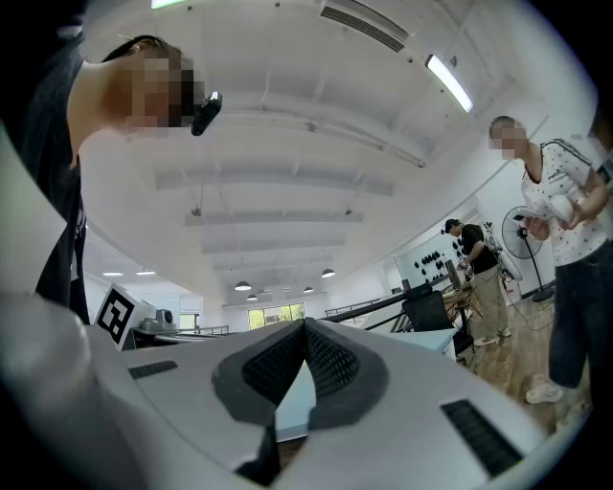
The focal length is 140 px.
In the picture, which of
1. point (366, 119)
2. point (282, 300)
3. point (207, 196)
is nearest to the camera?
point (366, 119)

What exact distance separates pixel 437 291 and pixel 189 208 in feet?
15.226

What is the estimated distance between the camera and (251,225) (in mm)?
3779

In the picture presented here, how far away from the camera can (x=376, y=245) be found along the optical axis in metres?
4.394

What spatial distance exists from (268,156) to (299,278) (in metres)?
5.561

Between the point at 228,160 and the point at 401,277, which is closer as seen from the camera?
the point at 228,160

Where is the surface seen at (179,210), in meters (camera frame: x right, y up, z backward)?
(-2.870, 0.861, -2.619)

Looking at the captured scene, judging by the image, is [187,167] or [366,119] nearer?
[366,119]

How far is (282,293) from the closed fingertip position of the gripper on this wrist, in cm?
702.8

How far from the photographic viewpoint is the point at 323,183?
9.737 ft

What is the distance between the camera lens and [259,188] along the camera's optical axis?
2.866 metres

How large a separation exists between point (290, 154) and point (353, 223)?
3.159m

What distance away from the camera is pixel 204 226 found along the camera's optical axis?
331.1cm

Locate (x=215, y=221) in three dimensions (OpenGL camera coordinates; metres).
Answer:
(-2.274, 0.659, -3.250)

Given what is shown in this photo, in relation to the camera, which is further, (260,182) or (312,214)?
(312,214)

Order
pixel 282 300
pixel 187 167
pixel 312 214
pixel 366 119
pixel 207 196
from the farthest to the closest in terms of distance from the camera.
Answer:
pixel 282 300 > pixel 312 214 > pixel 207 196 > pixel 187 167 > pixel 366 119

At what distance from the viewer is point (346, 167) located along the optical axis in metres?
2.774

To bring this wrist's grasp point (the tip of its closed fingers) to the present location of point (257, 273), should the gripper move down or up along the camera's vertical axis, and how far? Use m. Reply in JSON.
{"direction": "down", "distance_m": 0.983}

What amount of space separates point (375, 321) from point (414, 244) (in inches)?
127.71

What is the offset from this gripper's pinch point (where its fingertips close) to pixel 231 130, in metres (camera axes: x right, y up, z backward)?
(-1.106, 1.808, -1.561)

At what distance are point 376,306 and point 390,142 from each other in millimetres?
2737

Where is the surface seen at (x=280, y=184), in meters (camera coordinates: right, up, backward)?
(-0.546, 1.357, -2.907)

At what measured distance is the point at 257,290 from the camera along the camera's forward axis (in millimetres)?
6264

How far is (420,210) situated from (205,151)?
4549mm

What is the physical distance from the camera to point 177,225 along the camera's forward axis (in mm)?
2962

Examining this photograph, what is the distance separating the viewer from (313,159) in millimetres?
2493

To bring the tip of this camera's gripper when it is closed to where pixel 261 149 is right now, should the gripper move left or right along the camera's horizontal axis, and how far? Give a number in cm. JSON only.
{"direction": "left", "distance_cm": 74.8}
